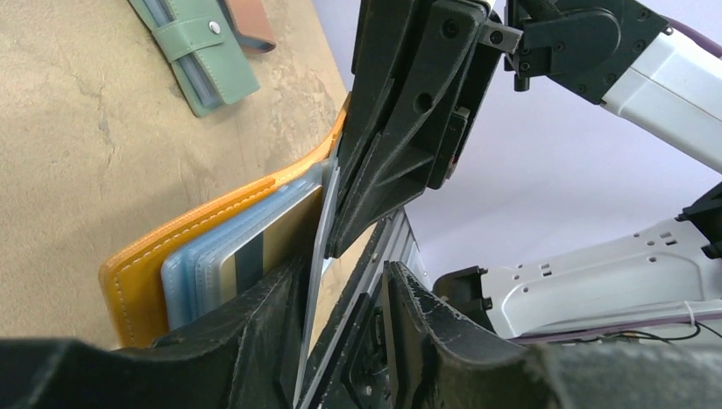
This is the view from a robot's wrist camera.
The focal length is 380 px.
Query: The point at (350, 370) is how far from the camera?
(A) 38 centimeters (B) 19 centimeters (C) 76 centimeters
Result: (A)
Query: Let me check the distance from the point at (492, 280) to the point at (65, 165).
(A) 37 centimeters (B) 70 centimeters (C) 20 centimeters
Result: (A)
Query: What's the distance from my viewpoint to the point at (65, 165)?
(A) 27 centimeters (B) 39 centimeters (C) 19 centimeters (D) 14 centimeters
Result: (C)
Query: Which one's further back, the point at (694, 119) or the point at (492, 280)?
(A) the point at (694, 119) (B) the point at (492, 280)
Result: (B)
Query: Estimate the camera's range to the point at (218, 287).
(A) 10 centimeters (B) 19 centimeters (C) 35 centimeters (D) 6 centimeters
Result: (A)
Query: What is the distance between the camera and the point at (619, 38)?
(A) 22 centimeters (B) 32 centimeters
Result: (A)
